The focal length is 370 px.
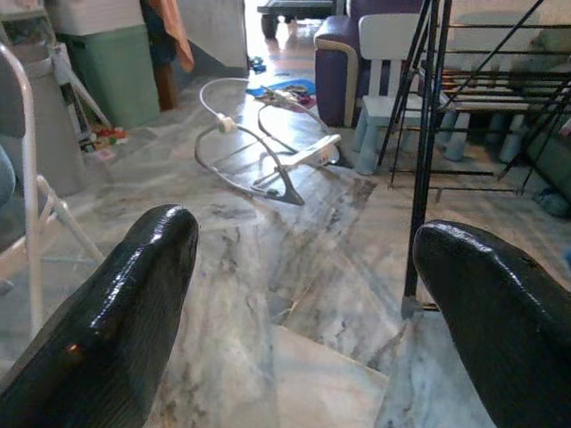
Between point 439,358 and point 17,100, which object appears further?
point 439,358

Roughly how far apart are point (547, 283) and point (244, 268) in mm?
1138

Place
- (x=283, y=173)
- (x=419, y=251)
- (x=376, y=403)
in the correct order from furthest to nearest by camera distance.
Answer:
1. (x=283, y=173)
2. (x=376, y=403)
3. (x=419, y=251)

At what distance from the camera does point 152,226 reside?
8.5 centimetres

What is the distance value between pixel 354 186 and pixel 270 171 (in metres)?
0.378

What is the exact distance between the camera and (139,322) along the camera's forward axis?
65 millimetres

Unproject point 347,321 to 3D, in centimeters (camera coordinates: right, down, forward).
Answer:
(16.5, 30.6, 101.8)

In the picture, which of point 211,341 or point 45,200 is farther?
point 211,341

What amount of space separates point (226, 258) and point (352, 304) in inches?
17.26

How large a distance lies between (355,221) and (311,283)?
1.142 feet

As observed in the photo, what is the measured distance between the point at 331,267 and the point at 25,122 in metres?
0.877

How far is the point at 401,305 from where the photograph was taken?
1003mm

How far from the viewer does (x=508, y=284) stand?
0.068m

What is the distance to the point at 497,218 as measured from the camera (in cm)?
137.7

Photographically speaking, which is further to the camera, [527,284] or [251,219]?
[251,219]

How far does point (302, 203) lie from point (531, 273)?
1.278 m

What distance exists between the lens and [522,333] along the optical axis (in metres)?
0.063

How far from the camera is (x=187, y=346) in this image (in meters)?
0.946

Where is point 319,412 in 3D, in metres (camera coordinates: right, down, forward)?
(0.071, 0.457, 0.826)

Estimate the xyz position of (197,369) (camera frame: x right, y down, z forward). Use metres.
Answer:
(-0.224, 0.390, 0.897)

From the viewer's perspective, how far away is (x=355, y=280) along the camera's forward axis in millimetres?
1137

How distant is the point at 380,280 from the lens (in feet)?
3.717

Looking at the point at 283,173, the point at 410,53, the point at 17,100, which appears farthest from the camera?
the point at 283,173
